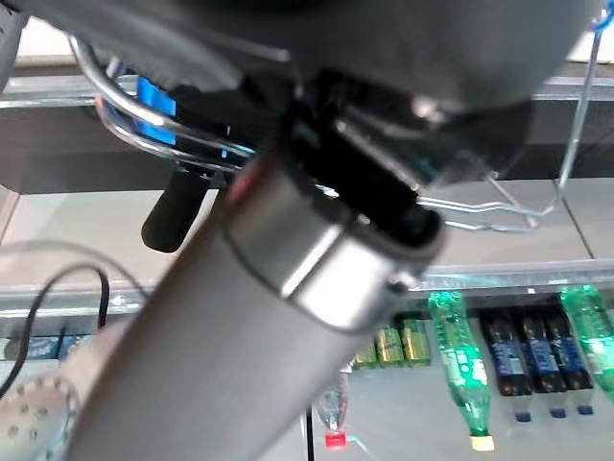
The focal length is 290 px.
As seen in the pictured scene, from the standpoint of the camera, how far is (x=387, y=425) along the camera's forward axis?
0.623 m

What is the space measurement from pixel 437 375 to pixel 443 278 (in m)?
0.324

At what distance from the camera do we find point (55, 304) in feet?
1.468

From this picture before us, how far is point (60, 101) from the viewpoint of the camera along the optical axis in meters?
0.548

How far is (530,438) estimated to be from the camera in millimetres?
603

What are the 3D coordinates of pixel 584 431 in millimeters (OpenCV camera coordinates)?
(603, 406, 605)

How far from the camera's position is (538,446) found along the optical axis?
59.6 cm

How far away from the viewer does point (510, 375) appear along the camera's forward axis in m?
0.621

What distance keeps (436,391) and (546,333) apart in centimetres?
29.1

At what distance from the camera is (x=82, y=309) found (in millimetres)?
450

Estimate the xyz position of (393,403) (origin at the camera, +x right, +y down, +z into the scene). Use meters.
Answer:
(0.190, 0.352, 0.640)

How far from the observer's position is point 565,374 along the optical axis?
2.036 feet

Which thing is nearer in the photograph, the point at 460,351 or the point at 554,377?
the point at 460,351

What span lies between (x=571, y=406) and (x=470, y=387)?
0.421 meters

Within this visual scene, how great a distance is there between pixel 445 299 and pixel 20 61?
0.953 m

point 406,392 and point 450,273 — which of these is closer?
point 450,273

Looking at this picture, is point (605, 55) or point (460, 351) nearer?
point (460, 351)

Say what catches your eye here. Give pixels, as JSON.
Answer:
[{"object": "wire handles", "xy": [141, 142]}]
